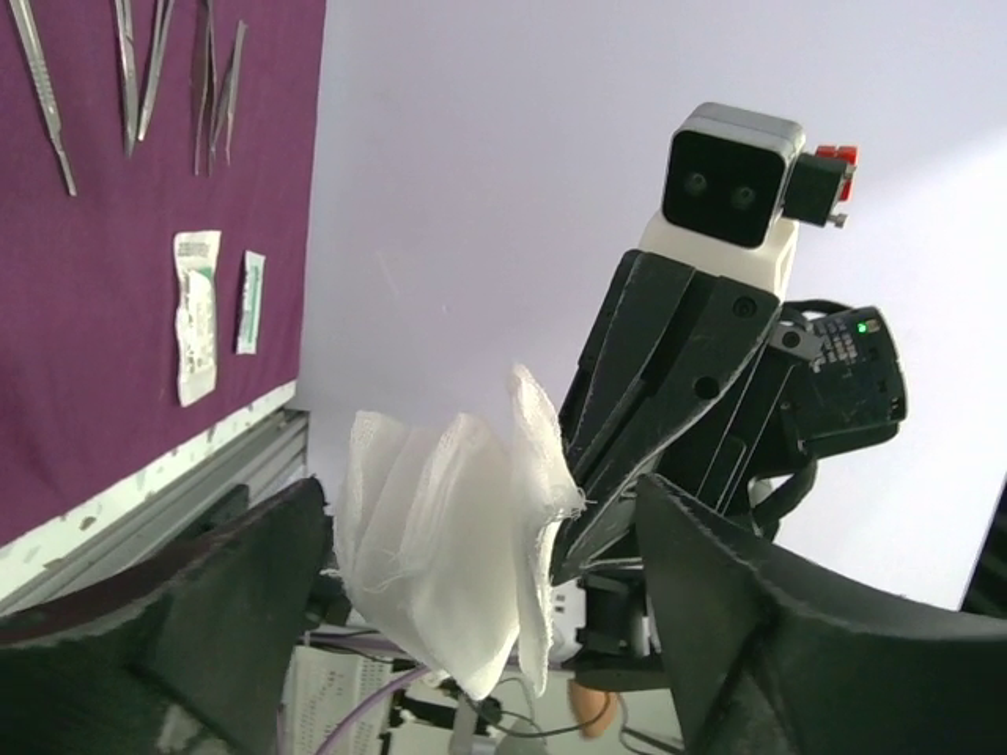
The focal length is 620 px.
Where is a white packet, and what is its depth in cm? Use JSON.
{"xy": [197, 250], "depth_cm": 46.0}
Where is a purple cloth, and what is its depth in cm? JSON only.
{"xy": [88, 294], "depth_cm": 34.7}
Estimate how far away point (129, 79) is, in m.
0.355
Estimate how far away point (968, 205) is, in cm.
71.4
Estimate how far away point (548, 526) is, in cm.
12.4
